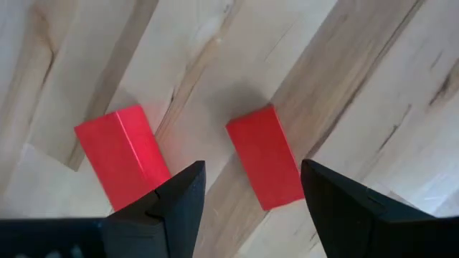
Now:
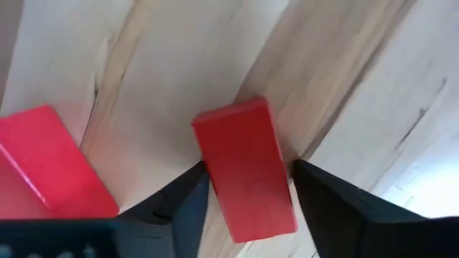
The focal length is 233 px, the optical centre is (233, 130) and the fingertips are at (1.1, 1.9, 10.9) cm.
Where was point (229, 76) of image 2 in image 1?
[262, 91]
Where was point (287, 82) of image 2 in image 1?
[302, 97]
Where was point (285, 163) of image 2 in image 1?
[295, 156]
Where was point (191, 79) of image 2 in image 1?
[236, 93]
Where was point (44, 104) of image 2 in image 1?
[137, 104]
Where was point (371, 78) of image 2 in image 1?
[358, 101]
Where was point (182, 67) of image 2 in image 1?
[231, 85]
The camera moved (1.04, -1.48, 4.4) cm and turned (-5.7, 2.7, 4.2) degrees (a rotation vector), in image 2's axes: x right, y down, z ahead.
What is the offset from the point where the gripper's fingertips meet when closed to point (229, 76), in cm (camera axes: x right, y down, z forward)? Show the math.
Same point in image 1: (262, 91)
Lens distortion: small
With the camera's turn undone = (262, 91) rotated by (5.7, -2.7, -4.2) degrees = (248, 65)
Shift in x = 248 - 229 = 19 px
Pixels from centre = 248 - 233 = 15 px
Depth = (focal length * move right - pixels from centre * move ahead) / shift = (233 * 1.04 - 15 * 4.4) / 19 = (242.32 - 66) / 19 = 176.32 / 19 = 9.3 cm
Right of the camera = (x - centre x) * depth / focal length = (229 - 233) * 9.3 / 233 = -0.2 cm
Down from the camera = (y - centre y) * depth / focal length = (76 - 130) * 9.3 / 233 = -2.2 cm
Offset = (right, down, depth) - fingertips = (-0.2, -2.2, 9.3) - (1.1, 1.9, 10.9) = (-1.3, -4.1, -1.6) cm
Between the fingers? no
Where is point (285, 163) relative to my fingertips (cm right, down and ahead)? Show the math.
Same point in image 1: (295, 156)
Lens distortion: small
With the camera's turn undone = (295, 156) rotated by (5.7, -2.7, -4.2) degrees = (284, 128)
Shift in y = 128 - 163 = -35 px
Pixels from centre = 128 - 130 = -2 px
Depth = (focal length * move down - pixels from centre * move ahead) / shift = (233 * (-1.48) - (-2) * 4.4) / (-35) = (-344.84 - (-8.8)) / (-35) = -336.04 / (-35) = 9.6 cm
Right of the camera = (x - centre x) * depth / focal length = (285 - 233) * 9.6 / 233 = 2.1 cm
Down from the camera = (y - centre y) * depth / focal length = (163 - 130) * 9.6 / 233 = 1.4 cm
Offset = (right, down, depth) - fingertips = (2.1, 1.4, 9.6) - (1.1, 1.9, 10.9) = (1.0, -0.5, -1.3) cm
Between the fingers? yes
